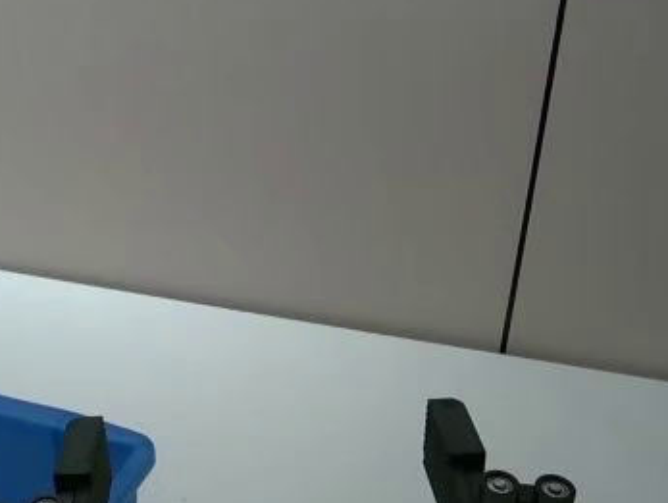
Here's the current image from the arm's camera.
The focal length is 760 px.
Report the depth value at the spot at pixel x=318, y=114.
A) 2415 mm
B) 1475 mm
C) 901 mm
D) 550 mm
D
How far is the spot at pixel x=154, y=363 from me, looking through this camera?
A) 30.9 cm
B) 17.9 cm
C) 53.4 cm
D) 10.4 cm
C
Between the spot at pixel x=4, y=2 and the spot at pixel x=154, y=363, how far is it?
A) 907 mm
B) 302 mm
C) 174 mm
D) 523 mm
B
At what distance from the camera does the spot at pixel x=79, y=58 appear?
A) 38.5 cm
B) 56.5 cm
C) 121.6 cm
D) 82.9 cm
B
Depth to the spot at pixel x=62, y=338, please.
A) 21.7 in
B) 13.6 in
A
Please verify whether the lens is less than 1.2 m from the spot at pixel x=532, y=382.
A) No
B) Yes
B
